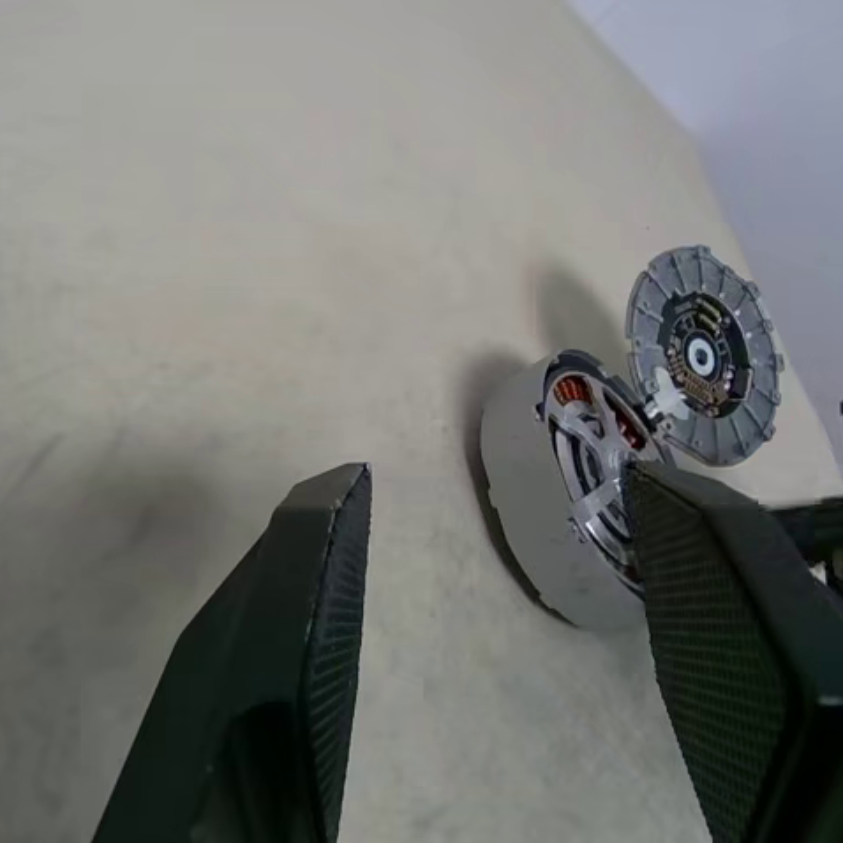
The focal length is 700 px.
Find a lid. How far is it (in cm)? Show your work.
Location: (708, 365)
Opposite edges: (669, 251), (738, 460)
Span in the image = √((738 - 669)² + (460 - 251)²) = 220 px
True span ≈ 8.5 cm
Distance from the camera = focal length · true span / span in the image = 700 · 8.5 / 220 = 27.0 cm
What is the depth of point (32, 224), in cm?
13.2
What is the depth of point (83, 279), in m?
0.14
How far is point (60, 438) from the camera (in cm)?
12.0
